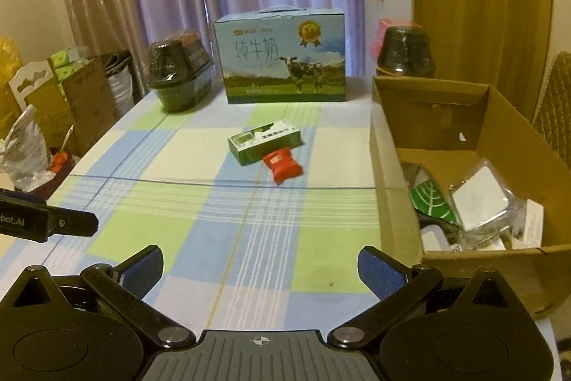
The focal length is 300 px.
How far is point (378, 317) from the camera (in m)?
0.06
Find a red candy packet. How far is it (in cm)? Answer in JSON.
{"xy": [280, 162], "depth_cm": 45.8}
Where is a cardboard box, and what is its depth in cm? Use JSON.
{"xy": [278, 56], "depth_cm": 59.5}
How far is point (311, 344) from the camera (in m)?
0.06
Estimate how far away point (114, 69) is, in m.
1.42
